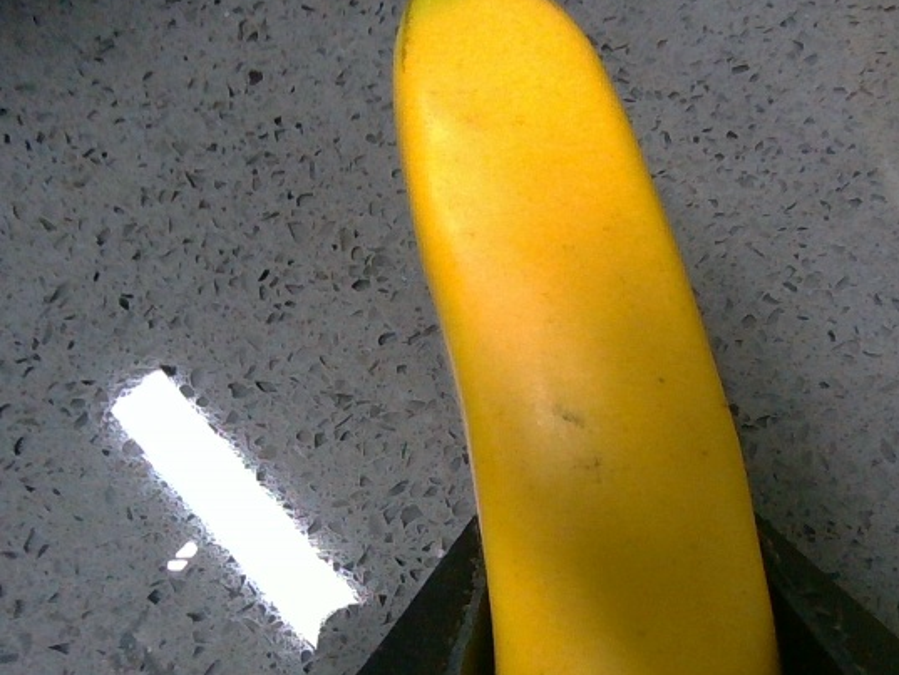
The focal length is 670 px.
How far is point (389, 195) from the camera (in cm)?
12.6
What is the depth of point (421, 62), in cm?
8.0
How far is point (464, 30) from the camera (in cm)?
8.0
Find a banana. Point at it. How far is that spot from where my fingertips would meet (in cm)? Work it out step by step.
Where the fingertips would meet: pixel (588, 528), depth ≈ 10.0 cm
Banana: pixel (633, 622), depth ≈ 6.7 cm
Forward = object depth − fingertip depth = 6.7 − 10.0 = -3.3 cm
Right of the fingertips ≈ 0.2 cm
Down from the fingertips ≈ 0.2 cm
Distance = √(forward² + right² + down²) = √((-3.3)² + 0.2² + 0.2²) = 3.3 cm
